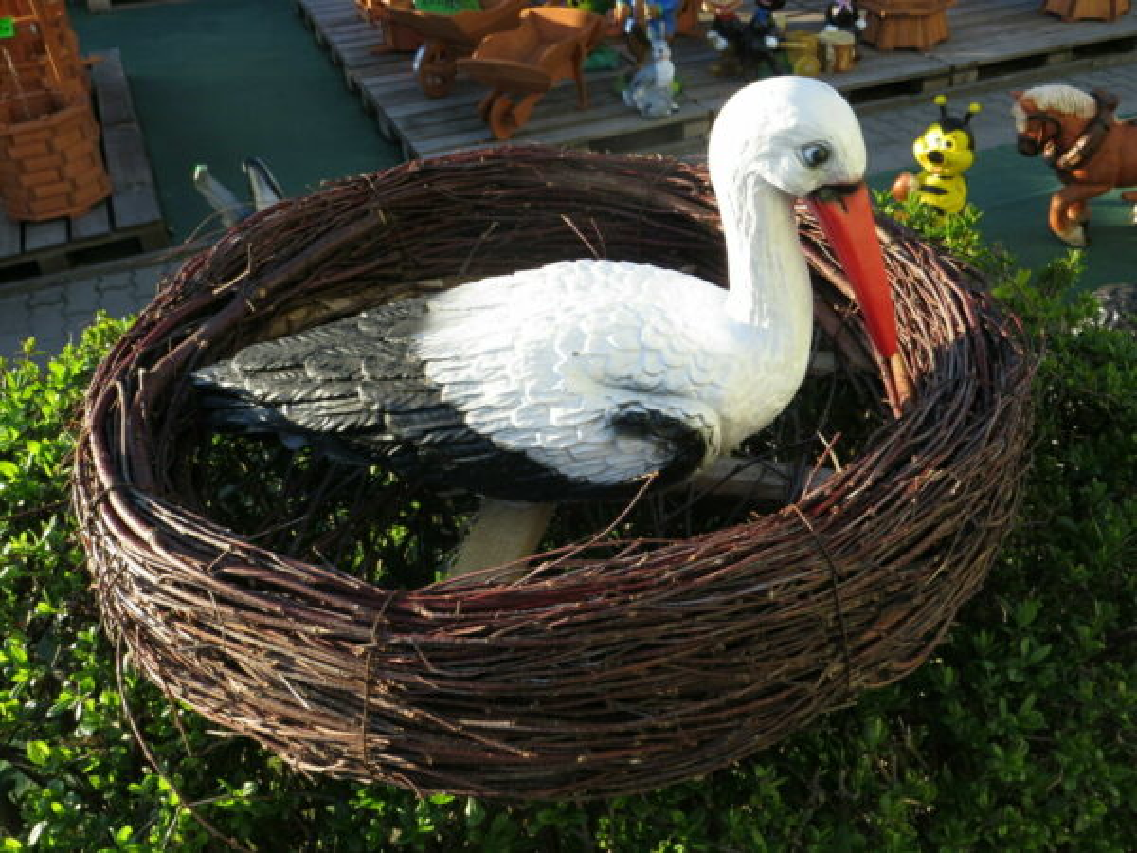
### Range to the surface at (1014,670) in cm? Answer in JSON.
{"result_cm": 156}

### Any idea how far the white stork figurine at (586,344) is from the surface at (398,635) in cm? Answer in JSON.
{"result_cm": 38}

### the bee figurine at (940,162) further from lens than the white stork figurine at (586,344)
Answer in JSON.
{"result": true}

